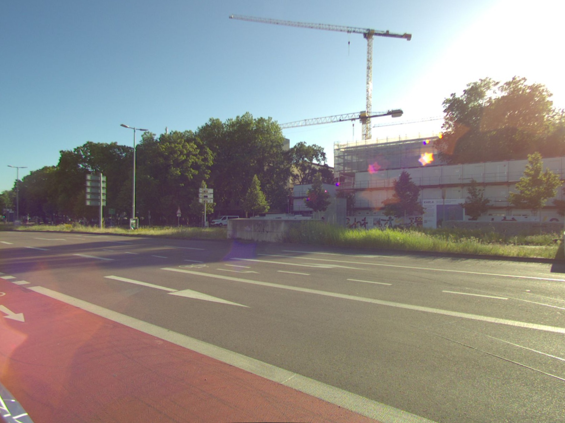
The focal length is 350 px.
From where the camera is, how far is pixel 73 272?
9323 millimetres

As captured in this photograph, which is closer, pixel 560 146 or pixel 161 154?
pixel 560 146

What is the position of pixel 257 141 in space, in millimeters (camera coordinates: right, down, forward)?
(-5767, -15396, 79717)

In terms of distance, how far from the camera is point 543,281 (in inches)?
286

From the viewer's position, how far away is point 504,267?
929cm

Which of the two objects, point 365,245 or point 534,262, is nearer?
point 534,262

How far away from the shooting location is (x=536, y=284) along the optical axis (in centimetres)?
728

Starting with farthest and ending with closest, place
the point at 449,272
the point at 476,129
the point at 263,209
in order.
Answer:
the point at 476,129, the point at 263,209, the point at 449,272

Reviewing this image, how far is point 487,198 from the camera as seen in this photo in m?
44.1

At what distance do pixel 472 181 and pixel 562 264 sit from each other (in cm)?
3601

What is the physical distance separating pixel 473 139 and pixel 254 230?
1809 inches

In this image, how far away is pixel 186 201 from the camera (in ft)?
226

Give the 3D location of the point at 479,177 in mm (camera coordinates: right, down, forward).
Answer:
(24404, -4132, 44696)

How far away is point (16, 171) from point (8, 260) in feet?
147

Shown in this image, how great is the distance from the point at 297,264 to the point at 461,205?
126 ft

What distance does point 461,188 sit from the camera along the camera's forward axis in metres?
45.8

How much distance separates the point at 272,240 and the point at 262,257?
4.66m

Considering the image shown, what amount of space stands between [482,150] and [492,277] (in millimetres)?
48769

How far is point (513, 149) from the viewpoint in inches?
2053

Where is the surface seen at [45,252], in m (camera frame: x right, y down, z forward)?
(-10.10, 1.73, 14.71)

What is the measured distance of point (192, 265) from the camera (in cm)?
1051

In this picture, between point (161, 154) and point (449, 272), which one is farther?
point (161, 154)

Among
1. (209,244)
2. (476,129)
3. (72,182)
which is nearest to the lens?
(209,244)
